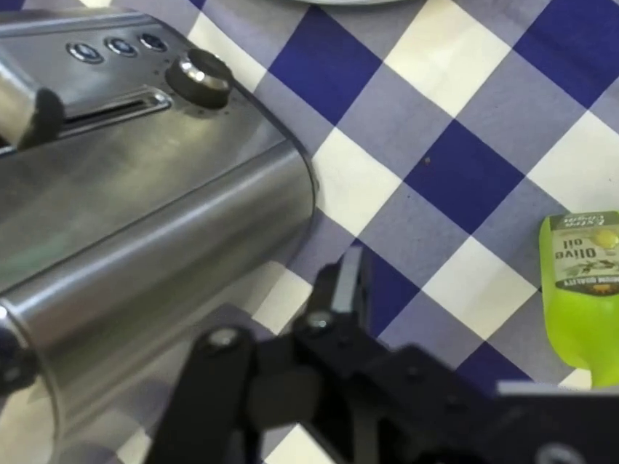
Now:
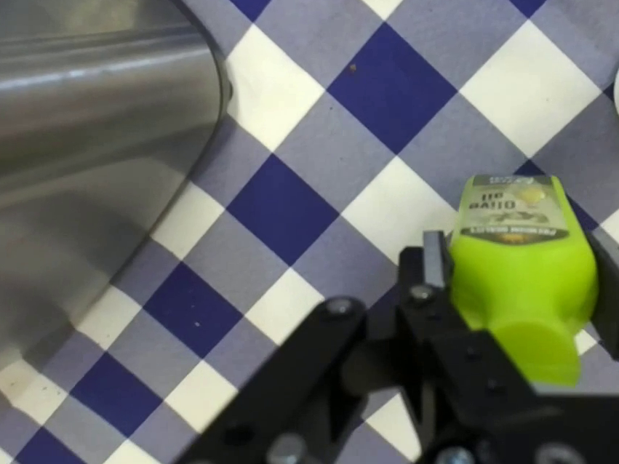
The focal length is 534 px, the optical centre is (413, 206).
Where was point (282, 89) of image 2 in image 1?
[363, 182]
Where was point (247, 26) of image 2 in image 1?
[330, 129]
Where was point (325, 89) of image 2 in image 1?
[402, 180]
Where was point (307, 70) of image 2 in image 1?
[385, 164]
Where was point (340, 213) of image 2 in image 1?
[420, 288]
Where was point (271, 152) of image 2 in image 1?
[355, 237]
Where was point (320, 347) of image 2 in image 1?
on the gripper
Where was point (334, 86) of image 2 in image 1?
[411, 177]
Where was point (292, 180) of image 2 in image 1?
[375, 260]
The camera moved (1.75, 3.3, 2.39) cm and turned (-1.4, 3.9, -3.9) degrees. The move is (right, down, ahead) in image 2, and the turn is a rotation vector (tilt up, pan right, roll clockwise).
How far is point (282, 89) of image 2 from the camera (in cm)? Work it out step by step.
Match in image 1: (363, 182)
Lens distortion: small
Corrected for the turn = (363, 182) rotated by (1.4, -3.9, 3.9) degrees = (328, 164)
Shift in y = 164 - 89 = 75 px
Pixels from centre = 164 - 206 = -42 px
Depth = (focal length · move down - pixels from centre · move ahead) / shift = (534 · 3.3 - (-42) · 2.39) / 75 = (1762.2 - (-100.38)) / 75 = 1862.58 / 75 = 24.8 cm
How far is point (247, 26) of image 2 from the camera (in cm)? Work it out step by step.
Match in image 1: (330, 129)
Lens distortion: small
Corrected for the turn = (330, 129) rotated by (1.4, -3.9, 3.9) degrees = (298, 108)
Shift in y = 108 - 26 = 82 px
Pixels from centre = 108 - 206 = -98 px
Depth = (focal length · move down - pixels from centre · move ahead) / shift = (534 · 3.3 - (-98) · 2.39) / 82 = (1762.2 - (-234.22)) / 82 = 1996.42 / 82 = 24.3 cm
